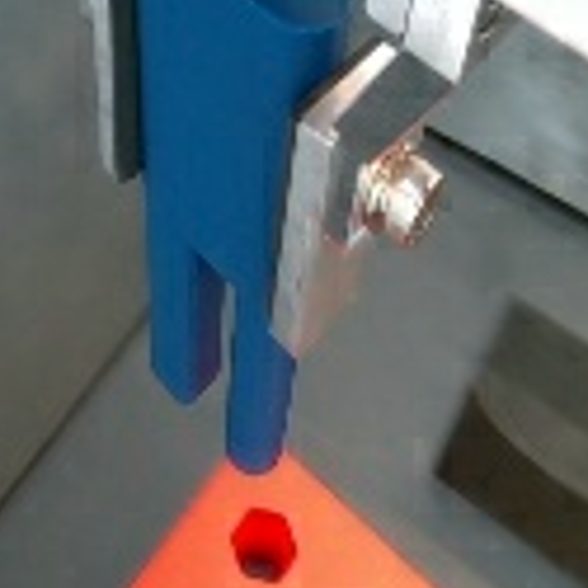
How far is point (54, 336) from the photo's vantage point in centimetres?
46.6

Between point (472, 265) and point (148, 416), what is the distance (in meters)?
0.265

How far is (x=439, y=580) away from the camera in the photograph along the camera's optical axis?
45.7 centimetres

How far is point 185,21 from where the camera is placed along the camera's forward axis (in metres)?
0.125

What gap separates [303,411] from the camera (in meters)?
0.505

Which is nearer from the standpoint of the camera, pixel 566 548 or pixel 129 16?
pixel 129 16

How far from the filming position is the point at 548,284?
590 mm

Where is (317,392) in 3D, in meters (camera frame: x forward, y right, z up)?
(0.515, 0.015, -0.051)

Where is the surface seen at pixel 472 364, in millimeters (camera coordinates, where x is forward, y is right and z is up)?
(542, 123, -38)

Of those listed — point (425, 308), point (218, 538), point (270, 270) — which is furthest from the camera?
point (425, 308)

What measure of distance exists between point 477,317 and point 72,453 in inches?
11.82

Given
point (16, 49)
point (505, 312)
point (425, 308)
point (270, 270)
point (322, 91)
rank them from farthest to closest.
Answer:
point (425, 308) > point (505, 312) > point (16, 49) > point (270, 270) > point (322, 91)

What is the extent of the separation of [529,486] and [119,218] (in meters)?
0.292

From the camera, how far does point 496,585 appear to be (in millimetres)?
460

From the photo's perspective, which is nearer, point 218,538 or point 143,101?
point 143,101

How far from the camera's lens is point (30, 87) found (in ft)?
1.525

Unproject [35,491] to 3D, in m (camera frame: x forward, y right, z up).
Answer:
(0.447, -0.165, -0.094)

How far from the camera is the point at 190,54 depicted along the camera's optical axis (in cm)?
12.7

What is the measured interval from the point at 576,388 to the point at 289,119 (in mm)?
446

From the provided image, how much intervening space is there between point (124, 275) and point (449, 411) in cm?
23.3

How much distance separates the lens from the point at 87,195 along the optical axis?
0.490m

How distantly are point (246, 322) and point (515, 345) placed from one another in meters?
0.404

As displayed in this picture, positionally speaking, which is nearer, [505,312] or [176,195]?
[176,195]
